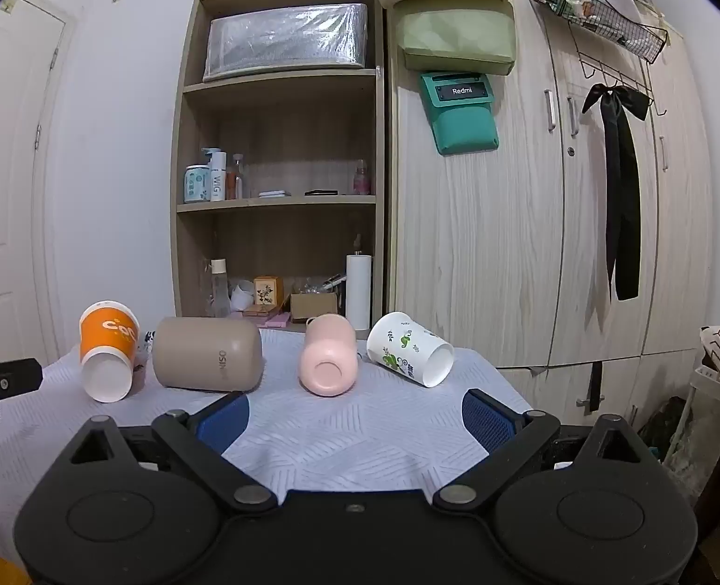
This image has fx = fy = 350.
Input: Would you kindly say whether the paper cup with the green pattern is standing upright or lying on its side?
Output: Lying on its side
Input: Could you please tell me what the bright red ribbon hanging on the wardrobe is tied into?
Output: The ribbon hanging on the wardrobe is actually black, and it is tied into a bow.
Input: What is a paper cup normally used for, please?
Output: Holding drinks
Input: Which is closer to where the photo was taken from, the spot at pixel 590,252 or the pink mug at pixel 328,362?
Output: The pink mug at pixel 328,362
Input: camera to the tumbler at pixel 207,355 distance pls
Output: 0.299 meters
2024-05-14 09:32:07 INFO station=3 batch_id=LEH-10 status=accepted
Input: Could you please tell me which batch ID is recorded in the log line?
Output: The batch ID recorded in the log line is LEH-10.
